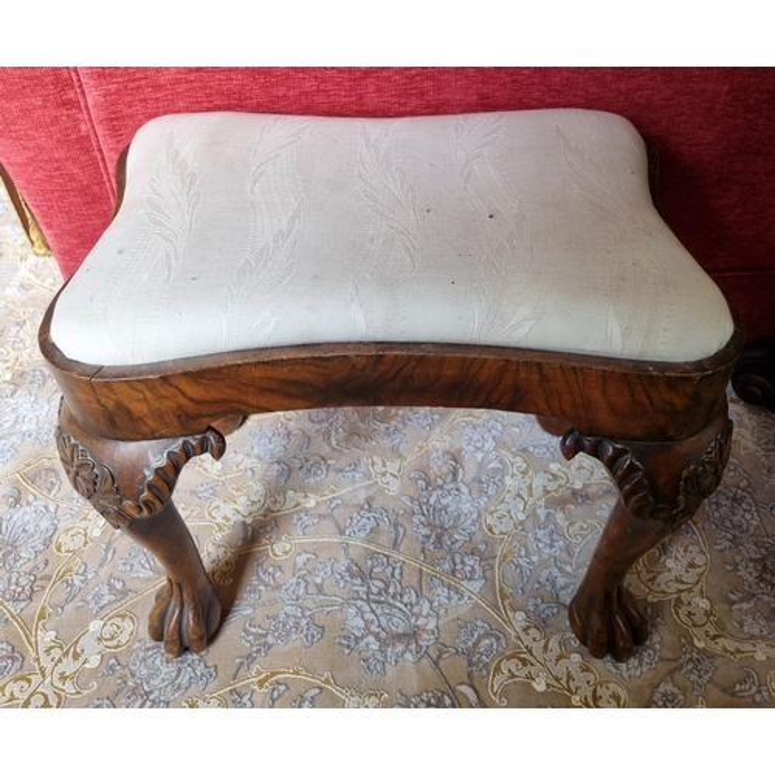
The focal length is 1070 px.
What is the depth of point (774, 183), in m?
1.184
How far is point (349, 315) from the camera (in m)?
0.838
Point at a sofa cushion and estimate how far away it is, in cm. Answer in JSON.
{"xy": [391, 241], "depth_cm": 87.7}
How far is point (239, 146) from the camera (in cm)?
98.2
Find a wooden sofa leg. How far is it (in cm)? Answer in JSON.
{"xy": [151, 518], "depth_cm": 94.1}
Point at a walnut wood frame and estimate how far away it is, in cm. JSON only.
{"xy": [555, 388], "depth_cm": 85.4}
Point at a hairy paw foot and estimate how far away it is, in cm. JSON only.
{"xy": [608, 622], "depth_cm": 103.6}
